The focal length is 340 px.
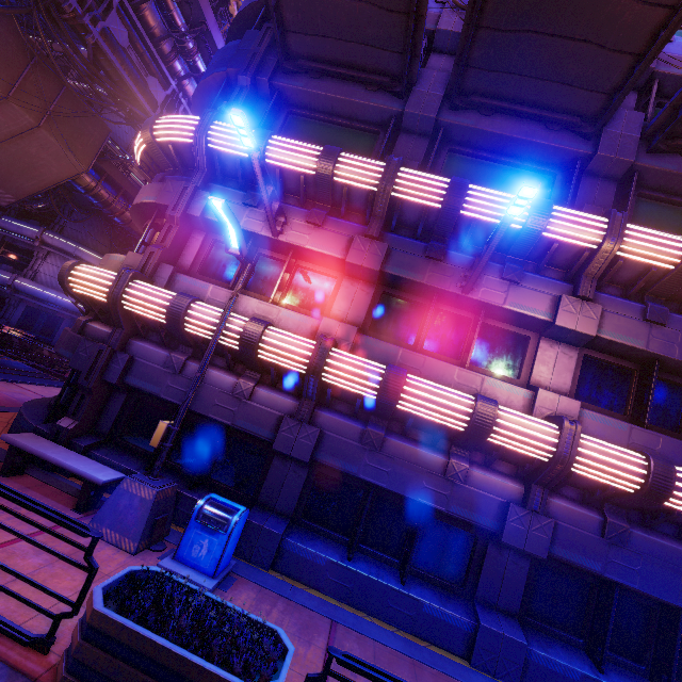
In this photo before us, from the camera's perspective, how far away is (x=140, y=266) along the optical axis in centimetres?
861

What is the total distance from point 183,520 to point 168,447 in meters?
1.93

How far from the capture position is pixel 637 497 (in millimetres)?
6223

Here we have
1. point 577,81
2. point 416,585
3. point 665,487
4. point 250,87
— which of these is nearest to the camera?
point 665,487

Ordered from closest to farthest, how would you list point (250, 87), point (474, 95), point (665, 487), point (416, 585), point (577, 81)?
point (665, 487) → point (416, 585) → point (577, 81) → point (474, 95) → point (250, 87)

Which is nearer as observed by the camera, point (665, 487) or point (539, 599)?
point (665, 487)

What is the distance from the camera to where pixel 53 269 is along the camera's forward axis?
30.4 meters

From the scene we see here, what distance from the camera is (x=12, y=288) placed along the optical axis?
28.9 meters

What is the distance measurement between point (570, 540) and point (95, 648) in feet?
25.6

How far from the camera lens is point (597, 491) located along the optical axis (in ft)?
21.9

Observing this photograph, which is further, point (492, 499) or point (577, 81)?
point (577, 81)

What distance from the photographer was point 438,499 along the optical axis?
7.11 meters

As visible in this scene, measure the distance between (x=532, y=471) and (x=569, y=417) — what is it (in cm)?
140

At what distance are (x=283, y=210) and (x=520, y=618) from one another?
10.7 m

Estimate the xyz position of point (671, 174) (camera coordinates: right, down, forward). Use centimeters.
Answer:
(819, -413, 844)

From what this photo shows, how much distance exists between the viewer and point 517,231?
7805mm

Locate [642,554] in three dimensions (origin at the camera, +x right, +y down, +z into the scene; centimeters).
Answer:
(582, 413, 660)

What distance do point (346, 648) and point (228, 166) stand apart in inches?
428

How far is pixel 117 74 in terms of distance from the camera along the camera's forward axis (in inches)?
621

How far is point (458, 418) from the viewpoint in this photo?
6.68 metres

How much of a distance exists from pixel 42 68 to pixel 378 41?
16.4m

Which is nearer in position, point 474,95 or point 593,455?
point 593,455

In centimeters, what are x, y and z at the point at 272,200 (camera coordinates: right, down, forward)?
(-183, -374, 910)
